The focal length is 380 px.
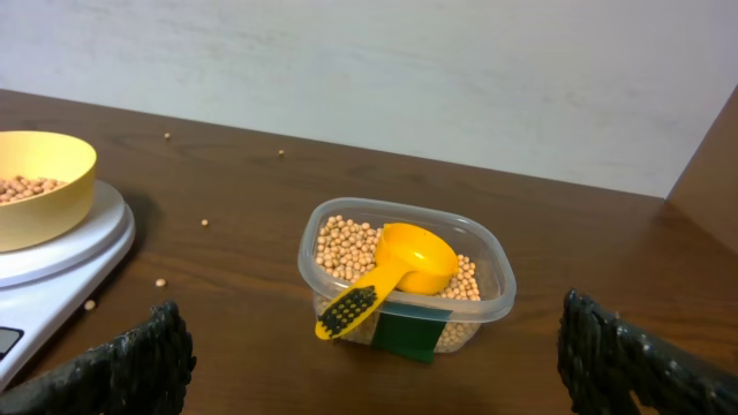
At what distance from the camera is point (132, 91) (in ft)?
1.868

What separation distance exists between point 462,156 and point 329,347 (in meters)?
0.434

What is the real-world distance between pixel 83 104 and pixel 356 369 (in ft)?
1.961

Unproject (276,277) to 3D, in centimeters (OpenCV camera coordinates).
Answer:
(-8.0, 6.4, 33.4)

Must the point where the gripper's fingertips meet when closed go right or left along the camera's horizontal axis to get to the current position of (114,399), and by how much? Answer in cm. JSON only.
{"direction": "left", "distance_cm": 4.6}

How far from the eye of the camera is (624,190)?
0.654m

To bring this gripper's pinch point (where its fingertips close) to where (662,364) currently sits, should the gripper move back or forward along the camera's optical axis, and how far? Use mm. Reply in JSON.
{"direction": "back", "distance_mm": 31}

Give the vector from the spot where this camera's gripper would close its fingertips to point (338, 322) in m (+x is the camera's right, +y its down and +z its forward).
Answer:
(-0.014, 0.027, 0.105)

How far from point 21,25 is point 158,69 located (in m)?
0.188

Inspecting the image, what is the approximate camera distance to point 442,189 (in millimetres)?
539

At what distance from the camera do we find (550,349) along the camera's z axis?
31.7 centimetres

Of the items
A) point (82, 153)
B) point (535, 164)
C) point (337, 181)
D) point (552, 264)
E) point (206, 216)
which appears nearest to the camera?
point (82, 153)

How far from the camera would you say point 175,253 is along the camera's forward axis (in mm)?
338

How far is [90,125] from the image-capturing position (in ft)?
1.712

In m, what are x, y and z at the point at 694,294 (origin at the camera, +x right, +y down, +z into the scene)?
(0.377, 0.102, 0.424)

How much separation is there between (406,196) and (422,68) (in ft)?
0.653

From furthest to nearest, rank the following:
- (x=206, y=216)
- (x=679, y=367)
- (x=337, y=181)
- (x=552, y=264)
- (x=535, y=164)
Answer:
(x=535, y=164) → (x=337, y=181) → (x=552, y=264) → (x=206, y=216) → (x=679, y=367)

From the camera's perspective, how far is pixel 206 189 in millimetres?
433

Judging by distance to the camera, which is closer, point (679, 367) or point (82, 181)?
point (679, 367)

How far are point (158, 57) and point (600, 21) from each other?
63.5 cm

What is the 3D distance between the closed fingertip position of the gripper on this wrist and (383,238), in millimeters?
200

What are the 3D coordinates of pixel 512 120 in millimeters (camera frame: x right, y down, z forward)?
(234, -135, 593)

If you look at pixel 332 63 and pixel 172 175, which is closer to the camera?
pixel 172 175

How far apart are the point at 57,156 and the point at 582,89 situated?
659 mm

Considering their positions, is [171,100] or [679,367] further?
[171,100]

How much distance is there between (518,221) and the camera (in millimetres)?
498

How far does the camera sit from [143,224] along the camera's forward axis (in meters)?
0.362
